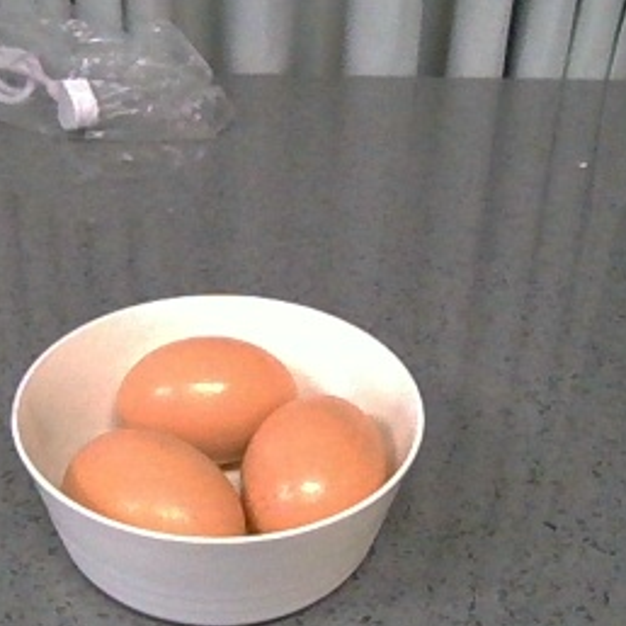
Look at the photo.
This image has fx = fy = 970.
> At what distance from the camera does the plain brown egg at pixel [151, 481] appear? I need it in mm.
It's about 258 mm away.
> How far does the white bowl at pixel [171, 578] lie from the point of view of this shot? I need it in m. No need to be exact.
The depth is 0.25 m.
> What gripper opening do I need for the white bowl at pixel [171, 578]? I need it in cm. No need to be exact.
I'd say 11 cm.
